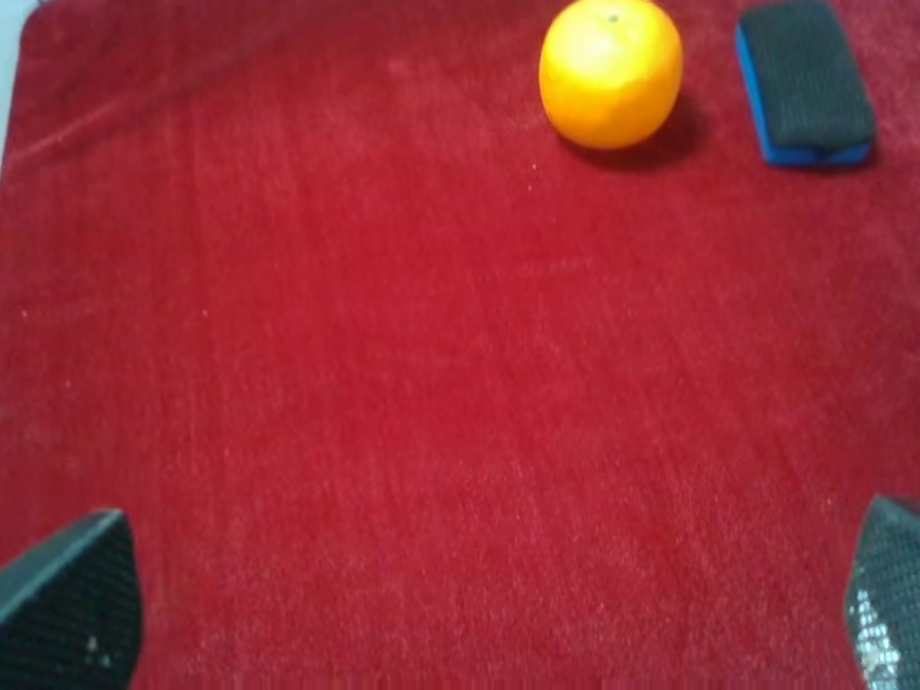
How should I move — left/right, up/down — so the gripper aims at the orange at x=611, y=56? Roughly is fine. -> Go 7 cm right and 4 cm up.
fingertips to the orange at x=611, y=56, forward component along the gripper's axis only? Roughly is fine. -> 35 cm along the approach axis.
